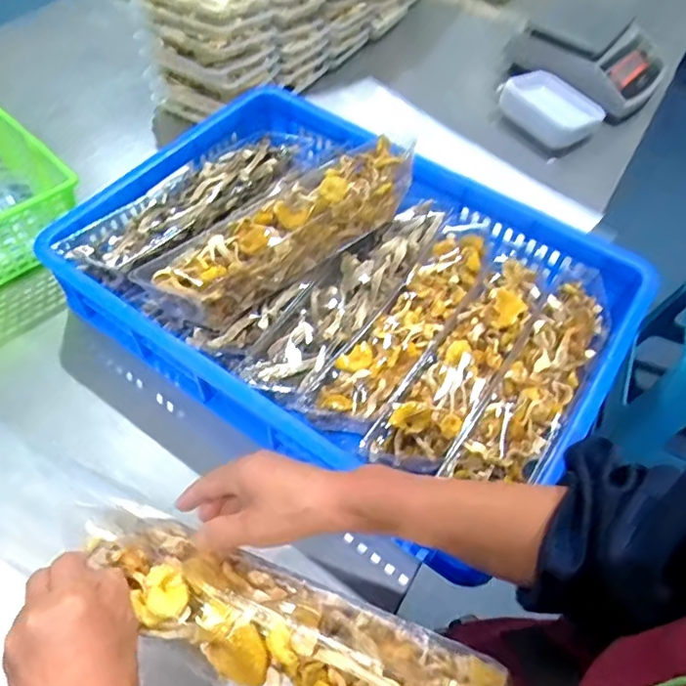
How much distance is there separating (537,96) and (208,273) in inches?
27.29

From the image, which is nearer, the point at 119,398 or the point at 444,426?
the point at 444,426

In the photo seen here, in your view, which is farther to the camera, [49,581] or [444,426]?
[444,426]

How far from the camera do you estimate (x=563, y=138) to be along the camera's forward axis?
95.4 cm

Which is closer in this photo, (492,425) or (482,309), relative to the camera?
(492,425)

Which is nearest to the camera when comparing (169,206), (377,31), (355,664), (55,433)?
(355,664)

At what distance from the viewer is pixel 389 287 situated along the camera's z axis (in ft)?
2.061

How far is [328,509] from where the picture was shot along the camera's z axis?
1.181 ft

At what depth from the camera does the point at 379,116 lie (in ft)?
3.202

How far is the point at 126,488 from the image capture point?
553 millimetres

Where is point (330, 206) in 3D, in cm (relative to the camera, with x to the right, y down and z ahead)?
(-1.3, -14.5, 58.2)

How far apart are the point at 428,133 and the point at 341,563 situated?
2.406 feet

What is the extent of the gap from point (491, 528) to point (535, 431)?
22.9cm

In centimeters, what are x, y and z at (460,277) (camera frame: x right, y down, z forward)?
(13.7, -7.7, 64.0)

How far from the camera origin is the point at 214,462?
1.846 feet

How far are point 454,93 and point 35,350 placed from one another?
3.025 ft

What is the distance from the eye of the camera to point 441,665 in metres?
0.328

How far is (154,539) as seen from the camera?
0.404m

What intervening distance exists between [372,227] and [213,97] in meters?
0.382

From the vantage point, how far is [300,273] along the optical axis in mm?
611

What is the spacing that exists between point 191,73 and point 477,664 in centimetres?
80.6

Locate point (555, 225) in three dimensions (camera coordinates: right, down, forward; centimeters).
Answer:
(25.5, -14.1, 65.8)

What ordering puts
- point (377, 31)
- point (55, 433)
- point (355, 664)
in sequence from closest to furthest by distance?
point (355, 664) → point (55, 433) → point (377, 31)
